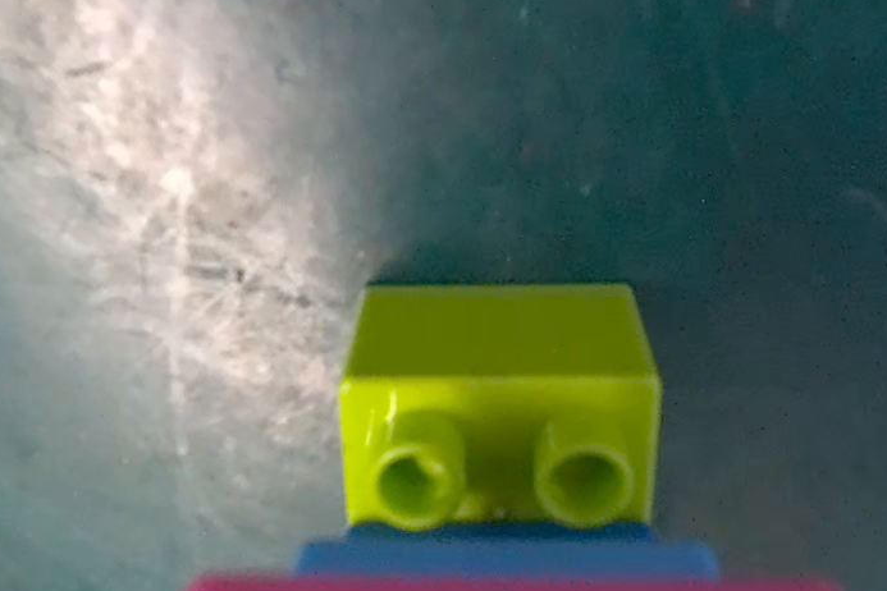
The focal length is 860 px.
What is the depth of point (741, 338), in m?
0.104
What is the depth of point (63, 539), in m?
0.113
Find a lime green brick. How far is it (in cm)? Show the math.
Pixel: (503, 384)
Endpoints: (339, 408), (658, 406)
Apparent size = sqrt((658 - 339)^2 + (408 - 406)^2) = 319 px
Physical size ≈ 3.1 cm
Distance from the camera = focal length * physical size / apparent size = 860 * 3.1 / 319 = 8.4 cm
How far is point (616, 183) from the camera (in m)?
0.096
